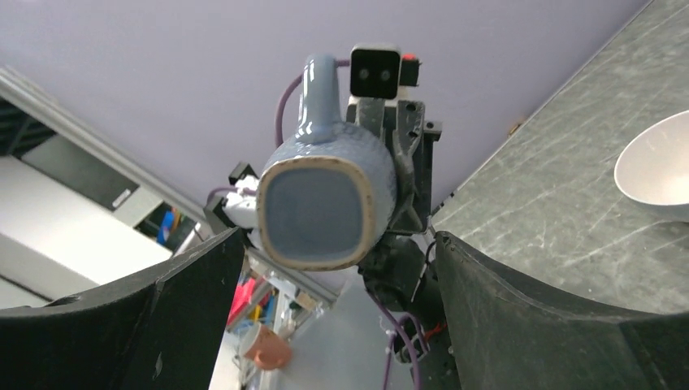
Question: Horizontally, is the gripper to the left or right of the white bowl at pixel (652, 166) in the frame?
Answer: Left

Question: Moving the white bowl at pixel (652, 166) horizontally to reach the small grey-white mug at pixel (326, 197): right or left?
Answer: Left

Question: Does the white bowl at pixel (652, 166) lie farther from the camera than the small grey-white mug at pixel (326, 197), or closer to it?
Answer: Farther

